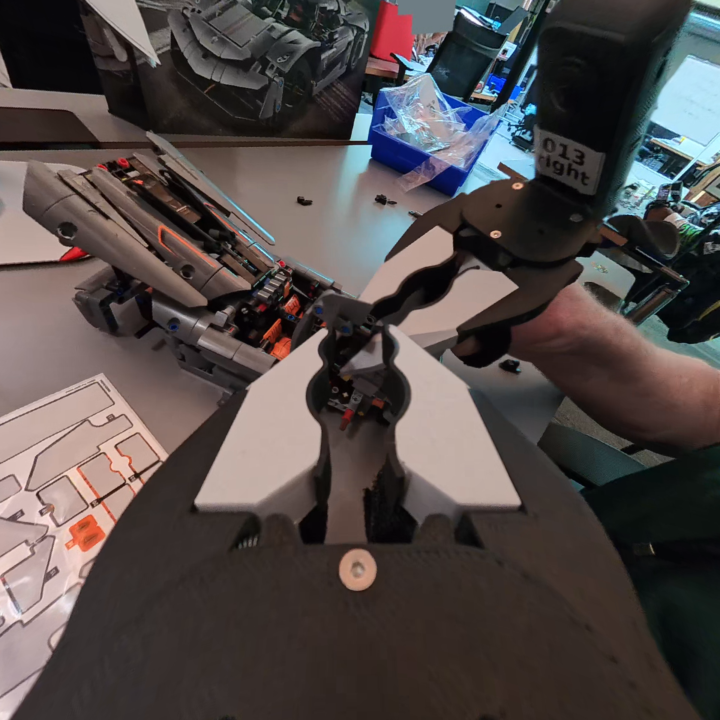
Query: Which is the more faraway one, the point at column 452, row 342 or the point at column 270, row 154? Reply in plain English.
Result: Of the point at column 452, row 342 and the point at column 270, row 154, the one farther from the camera is the point at column 270, row 154.
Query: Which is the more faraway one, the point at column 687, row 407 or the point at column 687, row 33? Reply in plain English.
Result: Of the point at column 687, row 407 and the point at column 687, row 33, the one farther from the camera is the point at column 687, row 33.
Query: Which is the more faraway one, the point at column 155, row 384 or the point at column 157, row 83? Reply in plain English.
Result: Of the point at column 155, row 384 and the point at column 157, row 83, the one farther from the camera is the point at column 157, row 83.
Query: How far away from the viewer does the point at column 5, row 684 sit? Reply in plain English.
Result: The point at column 5, row 684 appears at a camera distance of 121 millimetres.
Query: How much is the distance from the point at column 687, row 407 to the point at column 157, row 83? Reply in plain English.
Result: The Euclidean distance from the point at column 687, row 407 to the point at column 157, row 83 measures 697 millimetres.
